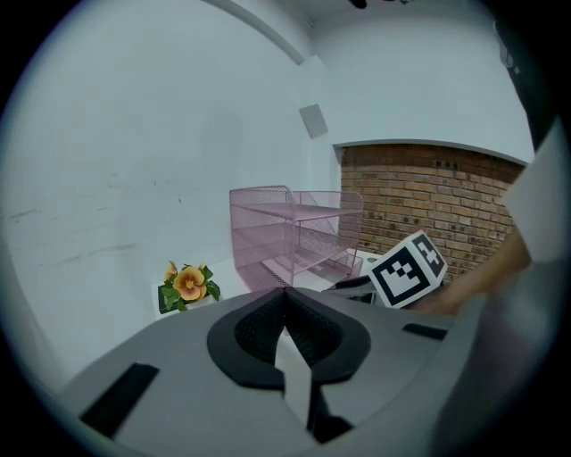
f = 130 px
In camera coordinates, the spot at pixel [384, 295] has a depth of 0.129 m.
The spot at pixel [398, 247] has a depth from the camera of 0.126 m.
The spot at pixel [281, 148] sits 0.676 m from the camera.
The spot at pixel [178, 288] lies at roughly 0.183 m from the camera.
By my estimate, the spot at pixel [219, 124] is 0.406 m from the camera.
When the spot at pixel [401, 236] and the spot at pixel [261, 141] are compared by camera distance, the farther is the spot at pixel [401, 236].
